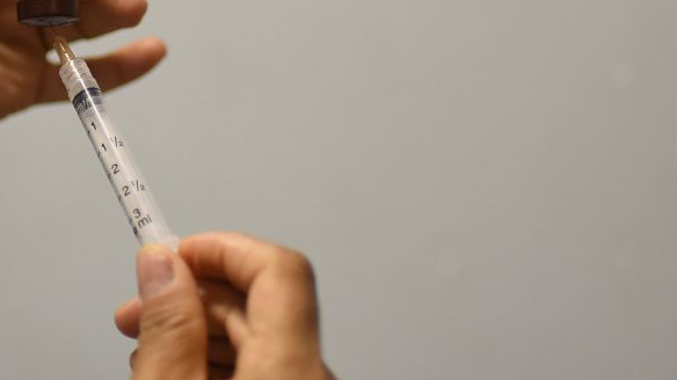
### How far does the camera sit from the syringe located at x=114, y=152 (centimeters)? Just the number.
36.6

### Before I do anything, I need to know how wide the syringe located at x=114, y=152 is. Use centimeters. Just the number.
0.9

